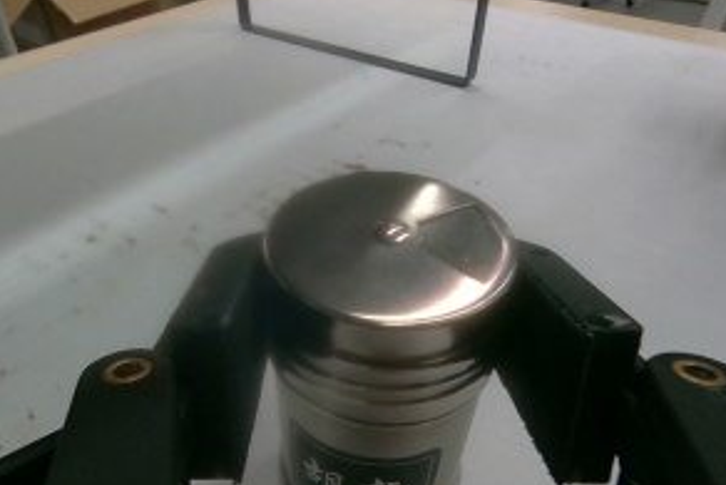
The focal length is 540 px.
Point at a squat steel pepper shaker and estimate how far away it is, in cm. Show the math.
Position in the image: (389, 252)
Endpoints: (274, 363), (486, 363)
Span in pixels = 486 − 274 = 212 px
True span ≈ 3.0 cm
Depth = focal length × true span / span in pixels = 540 × 3.0 / 212 = 7.6 cm
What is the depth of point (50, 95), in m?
0.334
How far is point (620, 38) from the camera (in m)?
0.411
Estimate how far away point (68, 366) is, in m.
0.172
